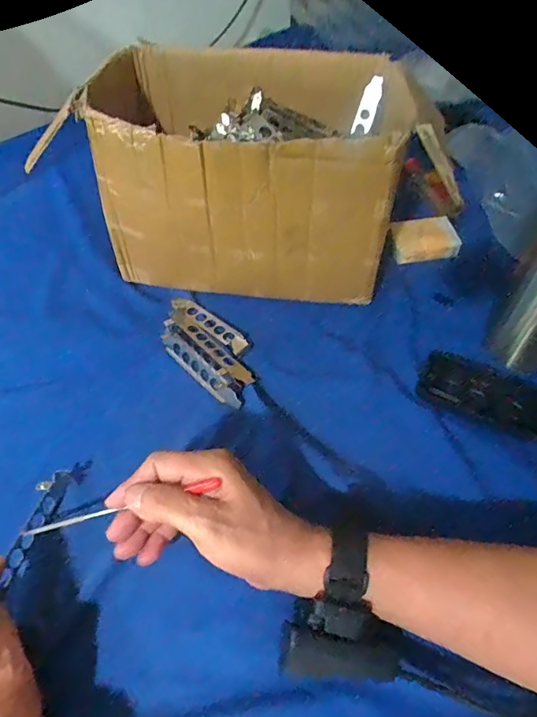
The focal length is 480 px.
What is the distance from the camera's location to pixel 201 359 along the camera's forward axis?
48.8 cm

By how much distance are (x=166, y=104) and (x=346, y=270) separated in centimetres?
29.8

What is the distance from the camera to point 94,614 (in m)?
0.344

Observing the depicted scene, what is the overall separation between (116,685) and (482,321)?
47.5 cm

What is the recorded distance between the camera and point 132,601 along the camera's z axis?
0.352m

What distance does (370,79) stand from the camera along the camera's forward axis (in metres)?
0.509

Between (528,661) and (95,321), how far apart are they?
477mm

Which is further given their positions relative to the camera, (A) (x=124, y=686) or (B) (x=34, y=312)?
(B) (x=34, y=312)

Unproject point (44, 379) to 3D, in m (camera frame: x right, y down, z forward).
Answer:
(-0.230, 0.021, 0.491)

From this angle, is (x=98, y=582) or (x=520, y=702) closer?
(x=520, y=702)

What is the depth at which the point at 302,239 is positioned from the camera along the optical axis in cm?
47.8

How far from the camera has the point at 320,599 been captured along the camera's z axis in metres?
0.301

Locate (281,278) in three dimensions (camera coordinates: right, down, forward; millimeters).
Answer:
(14, -89, 532)

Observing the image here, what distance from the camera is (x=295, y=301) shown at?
548mm

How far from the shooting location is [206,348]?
49.7cm

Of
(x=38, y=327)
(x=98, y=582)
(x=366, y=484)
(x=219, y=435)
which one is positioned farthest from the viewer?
(x=38, y=327)

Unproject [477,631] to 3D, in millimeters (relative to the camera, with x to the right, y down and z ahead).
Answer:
(128, 167, 293)

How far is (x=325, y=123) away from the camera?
0.554 meters

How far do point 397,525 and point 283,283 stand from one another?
280 mm

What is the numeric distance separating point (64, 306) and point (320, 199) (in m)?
0.308

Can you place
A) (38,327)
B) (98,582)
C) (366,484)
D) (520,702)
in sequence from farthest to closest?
(38,327) → (366,484) → (98,582) → (520,702)

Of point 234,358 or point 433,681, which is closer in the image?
point 433,681

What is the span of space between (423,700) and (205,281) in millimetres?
415
